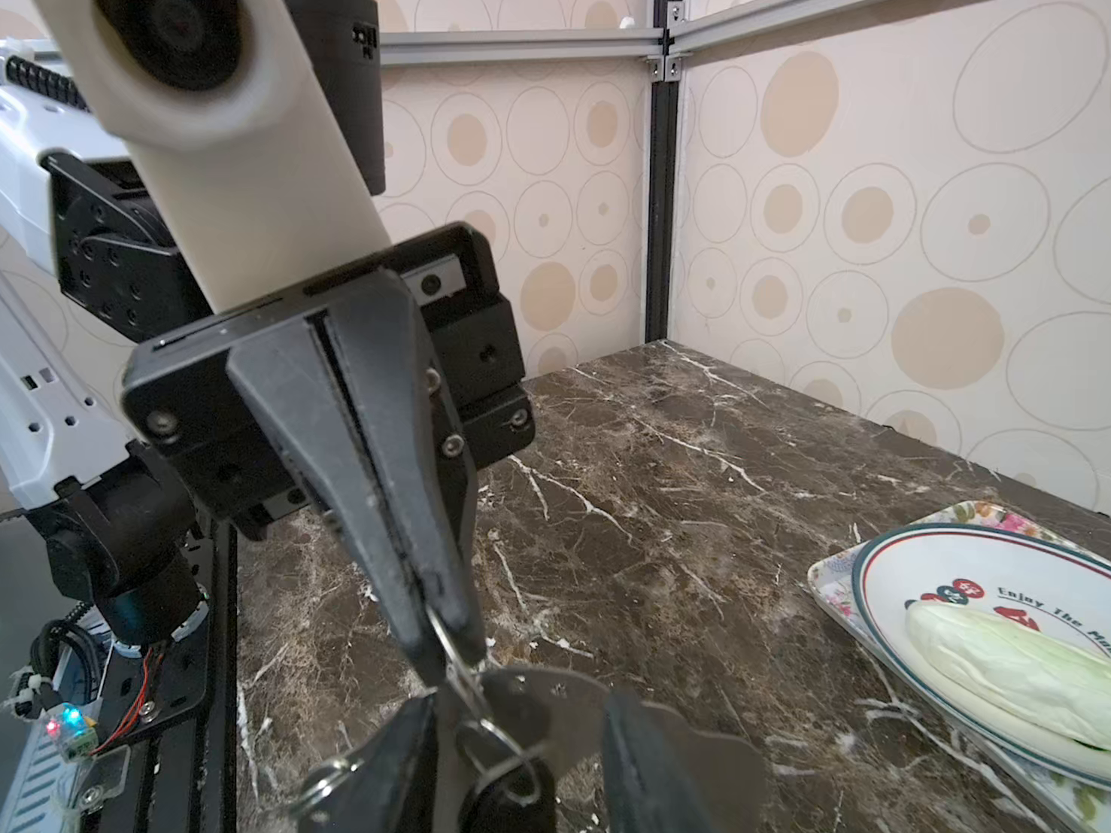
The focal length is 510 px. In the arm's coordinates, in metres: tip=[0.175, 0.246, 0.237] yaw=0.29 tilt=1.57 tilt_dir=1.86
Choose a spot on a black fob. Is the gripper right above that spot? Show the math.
Black fob: at (503, 822)
Where the gripper would land: (520, 721)
Gap right in the picture ≈ -0.003 m
Gap up in the picture ≈ -0.011 m
Picture right, in the arm's axes = (cos(yaw), sin(yaw)) = (cos(0.29), sin(0.29)) = (0.958, 0.286)
Picture up, in the arm's axes = (-sin(yaw), cos(yaw)) = (-0.286, 0.958)
Move = gap right * picture right + gap up * picture up = -0.003 * (0.958, 0.286) + (-0.011) * (-0.286, 0.958) = (0.000, -0.011) m
Goal = tip + move = (0.175, 0.246) + (0.000, -0.011) = (0.175, 0.235) m
Distance to move = sqrt(0.000^2 + (-0.011)^2) = 0.011 m
Lined up (within 0.02 m)? 0.011 < 0.02, so yes
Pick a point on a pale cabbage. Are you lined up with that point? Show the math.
Pale cabbage: at (1062, 688)
Where the gripper would land: (520, 721)
Gap right in the picture ≈ 0.280 m
Gap up in the picture ≈ 0.125 m
Picture right, in the arm's axes = (cos(yaw), sin(yaw)) = (cos(0.29), sin(0.29)) = (0.958, 0.286)
Picture up, in the arm's axes = (-sin(yaw), cos(yaw)) = (-0.286, 0.958)
Move = gap right * picture right + gap up * picture up = 0.280 * (0.958, 0.286) + 0.125 * (-0.286, 0.958) = (0.232, 0.200) m
Goal = tip + move = (0.175, 0.246) + (0.232, 0.200) = (0.407, 0.446) m
Distance to move = sqrt(0.232^2 + 0.200^2) = 0.306 m
Lined up (within 0.02 m)? 0.306 >= 0.02, so no
